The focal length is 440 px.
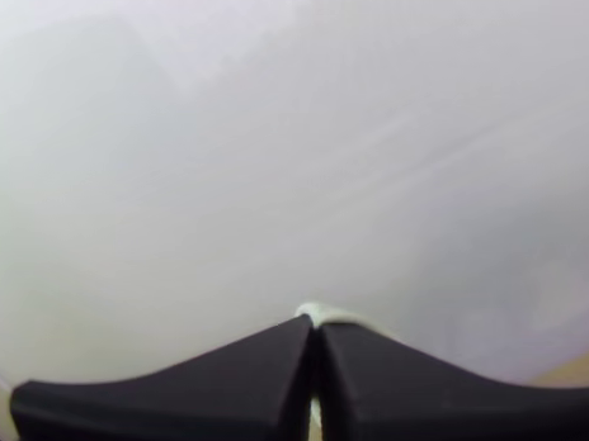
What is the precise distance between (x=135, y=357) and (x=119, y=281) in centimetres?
16.5

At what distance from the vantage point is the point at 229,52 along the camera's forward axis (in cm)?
41.2

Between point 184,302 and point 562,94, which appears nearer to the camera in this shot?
point 562,94

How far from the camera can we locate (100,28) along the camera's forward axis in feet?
1.354

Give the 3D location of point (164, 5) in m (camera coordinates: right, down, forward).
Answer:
(-0.136, -0.218, 0.393)

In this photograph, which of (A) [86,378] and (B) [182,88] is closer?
(B) [182,88]

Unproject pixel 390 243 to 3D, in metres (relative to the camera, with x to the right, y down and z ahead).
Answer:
(0.111, 0.027, 0.497)

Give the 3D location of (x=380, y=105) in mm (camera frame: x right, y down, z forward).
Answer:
(85, -115, 419)

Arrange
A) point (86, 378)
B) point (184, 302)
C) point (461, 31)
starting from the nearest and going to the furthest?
1. point (461, 31)
2. point (184, 302)
3. point (86, 378)

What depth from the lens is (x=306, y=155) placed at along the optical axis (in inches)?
17.99

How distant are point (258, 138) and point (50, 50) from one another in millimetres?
279

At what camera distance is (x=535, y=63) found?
370 millimetres

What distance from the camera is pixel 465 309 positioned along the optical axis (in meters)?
0.531

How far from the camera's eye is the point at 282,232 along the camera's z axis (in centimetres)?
50.8

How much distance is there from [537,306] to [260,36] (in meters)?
0.479

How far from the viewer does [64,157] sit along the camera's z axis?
1.640 ft

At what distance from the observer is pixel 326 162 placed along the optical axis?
0.458 m

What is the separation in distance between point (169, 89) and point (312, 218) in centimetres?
21.5

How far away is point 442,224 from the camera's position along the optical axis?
475 millimetres

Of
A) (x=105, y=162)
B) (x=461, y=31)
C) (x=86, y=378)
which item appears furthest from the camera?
(x=86, y=378)

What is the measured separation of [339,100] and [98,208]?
0.336 m

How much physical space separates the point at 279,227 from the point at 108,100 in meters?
0.249

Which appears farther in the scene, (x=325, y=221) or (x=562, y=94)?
(x=325, y=221)
